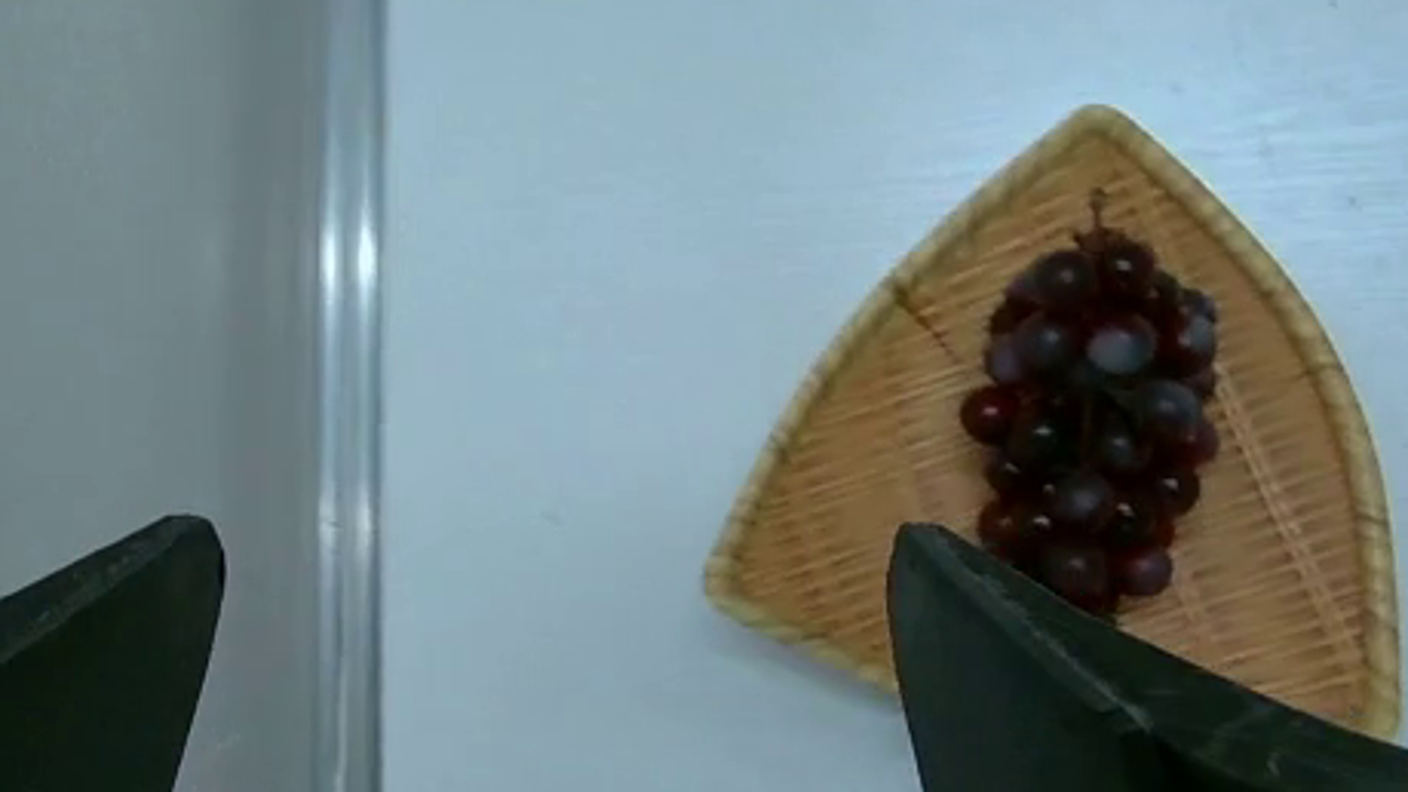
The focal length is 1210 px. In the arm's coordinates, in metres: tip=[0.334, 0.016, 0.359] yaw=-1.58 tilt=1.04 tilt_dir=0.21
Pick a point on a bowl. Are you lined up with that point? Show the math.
Bowl: at (860, 498)
Where the gripper would land if lowered straight down: (883, 551)
Gap right in the image ≈ -0.005 m
Gap up in the image ≈ 0.020 m
Image right, in the arm's axes = (cos(yaw), sin(yaw)) = (cos(-1.58), sin(-1.58)) = (-0.009, -1.000)
Image up, in the arm's axes = (-sin(yaw), cos(yaw)) = (1.000, -0.009)
Move = gap right × image right + gap up × image up = -0.005 × (-0.009, -1.000) + 0.020 × (1.000, -0.009) = (0.020, 0.005) m
Target = tip + move = (0.334, 0.016) + (0.020, 0.005) = (0.354, 0.021) m
Distance to move = √(0.020² + 0.005²) = 0.021 m
Lined up (within 0.02 m)? 0.021 ≥ 0.02, so no
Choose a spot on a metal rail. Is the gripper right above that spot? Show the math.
Metal rail: at (354, 431)
Where the gripper would land if lowered straight down: (883, 551)
Gap right in the image ≈ -0.249 m
Gap up in the image ≈ 0.057 m
Image right, in the arm's axes = (cos(yaw), sin(yaw)) = (cos(-1.58), sin(-1.58)) = (-0.009, -1.000)
Image up, in the arm's axes = (-sin(yaw), cos(yaw)) = (1.000, -0.009)
Move = gap right × image right + gap up × image up = -0.249 × (-0.009, -1.000) + 0.057 × (1.000, -0.009) = (0.059, 0.248) m
Target = tip + move = (0.334, 0.016) + (0.059, 0.248) = (0.393, 0.264) m
Distance to move = √(0.059² + 0.248²) = 0.255 m
Lined up (within 0.02 m)? 0.255 ≥ 0.02, so no
